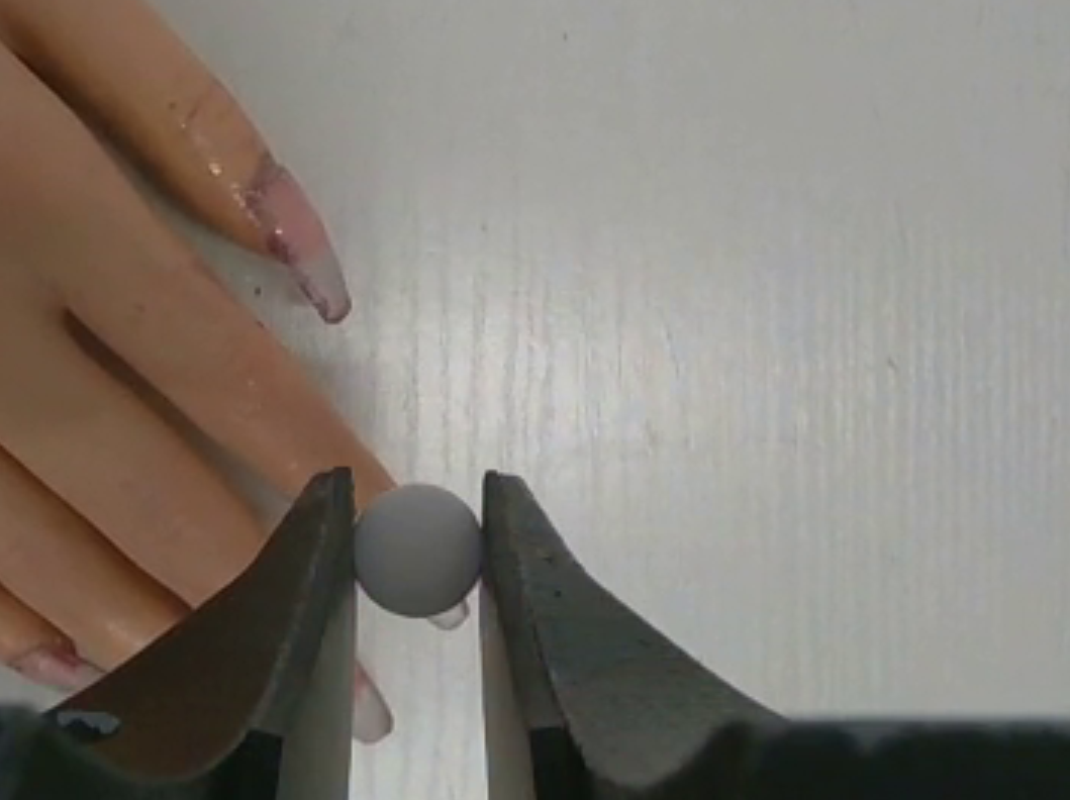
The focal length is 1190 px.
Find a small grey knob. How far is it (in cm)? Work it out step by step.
Position in the image: (419, 546)
Edge pixels: (418, 486), (418, 616)
Size in the image = 616 - 486 = 130 px
Actual size: about 1.5 cm
Depth = focal length * actual size / size in the image = 1190 * 1.5 / 130 = 13.7 cm
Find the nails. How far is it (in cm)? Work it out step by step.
Position in the image: (298, 250)
Edge pixels: (259, 173), (345, 316)
Size in the image = sqrt((345 - 259)^2 + (316 - 173)^2) = 167 px
Actual size: about 2.5 cm
Depth = focal length * actual size / size in the image = 1190 * 2.5 / 167 = 17.8 cm
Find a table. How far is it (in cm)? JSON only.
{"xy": [916, 74], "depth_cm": 21.5}
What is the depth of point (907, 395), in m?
0.221
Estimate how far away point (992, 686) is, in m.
0.231
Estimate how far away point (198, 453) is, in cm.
17.8
